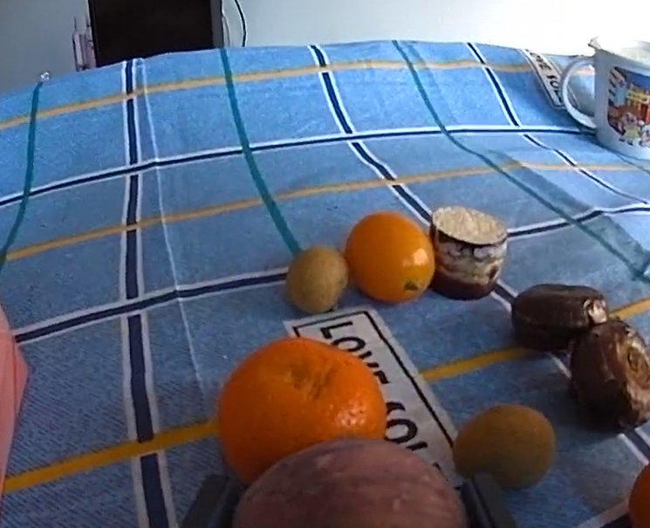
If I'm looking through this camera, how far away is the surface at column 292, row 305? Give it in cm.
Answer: Roughly 21.8 centimeters from the viewpoint.
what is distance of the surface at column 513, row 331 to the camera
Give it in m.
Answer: Roughly 0.204 meters.
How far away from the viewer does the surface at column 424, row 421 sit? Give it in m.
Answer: The surface at column 424, row 421 sits about 0.164 meters away.
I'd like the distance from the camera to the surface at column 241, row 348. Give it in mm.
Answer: I'd say 194 millimeters.
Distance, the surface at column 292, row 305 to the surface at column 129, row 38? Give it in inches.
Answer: Somewhere around 75.0 inches.
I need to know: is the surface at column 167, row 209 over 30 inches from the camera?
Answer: no
